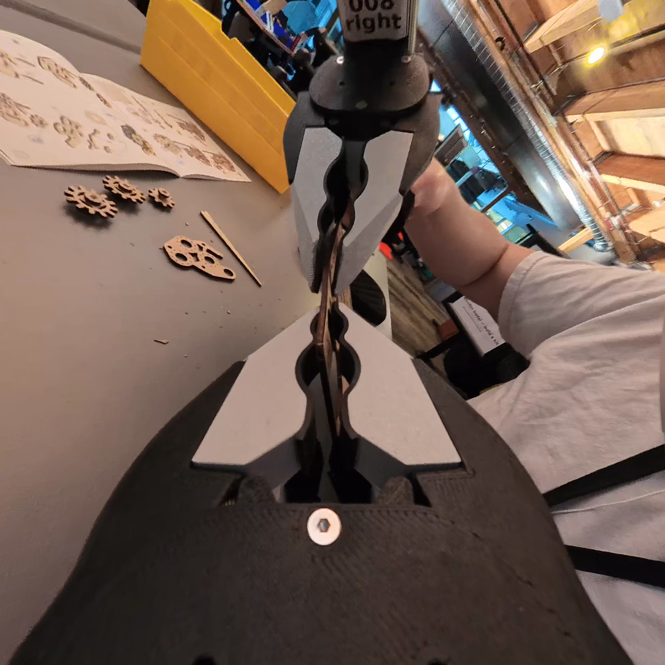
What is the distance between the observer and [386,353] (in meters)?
0.099

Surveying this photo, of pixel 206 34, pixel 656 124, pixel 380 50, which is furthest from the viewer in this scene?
pixel 656 124

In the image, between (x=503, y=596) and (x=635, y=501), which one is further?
(x=635, y=501)

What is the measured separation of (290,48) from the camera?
4.215m

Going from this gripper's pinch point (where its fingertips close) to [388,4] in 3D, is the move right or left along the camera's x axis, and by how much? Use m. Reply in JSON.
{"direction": "right", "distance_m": 0.031}

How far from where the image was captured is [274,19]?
373.1cm

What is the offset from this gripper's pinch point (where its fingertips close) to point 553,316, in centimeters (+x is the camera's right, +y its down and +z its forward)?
(26.8, -0.5, 18.4)

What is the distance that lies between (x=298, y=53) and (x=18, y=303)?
1183 mm

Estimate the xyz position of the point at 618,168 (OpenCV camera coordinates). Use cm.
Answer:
(447.4, -256.9, 436.1)

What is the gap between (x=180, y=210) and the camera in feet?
0.936

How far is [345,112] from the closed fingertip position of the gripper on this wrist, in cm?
11.9

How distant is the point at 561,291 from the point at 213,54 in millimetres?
566

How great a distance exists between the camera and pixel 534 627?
0.129ft

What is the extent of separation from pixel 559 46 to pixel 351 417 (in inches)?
275.34

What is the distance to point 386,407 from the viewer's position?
0.078 m

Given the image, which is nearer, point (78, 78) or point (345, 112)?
point (345, 112)

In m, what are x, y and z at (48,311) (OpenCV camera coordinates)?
(-0.156, -0.012, 0.154)

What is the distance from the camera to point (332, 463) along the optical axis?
0.729 feet

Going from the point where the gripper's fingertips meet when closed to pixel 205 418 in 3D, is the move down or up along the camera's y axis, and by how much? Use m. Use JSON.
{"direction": "down", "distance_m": 0.037}

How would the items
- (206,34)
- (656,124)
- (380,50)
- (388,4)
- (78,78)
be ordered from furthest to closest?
(656,124)
(206,34)
(78,78)
(380,50)
(388,4)

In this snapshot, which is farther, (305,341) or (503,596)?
(305,341)

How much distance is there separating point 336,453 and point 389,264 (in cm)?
383.5

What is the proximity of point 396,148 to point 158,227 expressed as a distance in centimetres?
21.2

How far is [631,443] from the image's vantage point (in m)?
0.235

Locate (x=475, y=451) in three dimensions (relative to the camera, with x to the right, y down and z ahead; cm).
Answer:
(3.4, 2.8, 6.7)

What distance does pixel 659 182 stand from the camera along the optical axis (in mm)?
3712

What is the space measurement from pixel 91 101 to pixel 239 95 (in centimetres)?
22.8
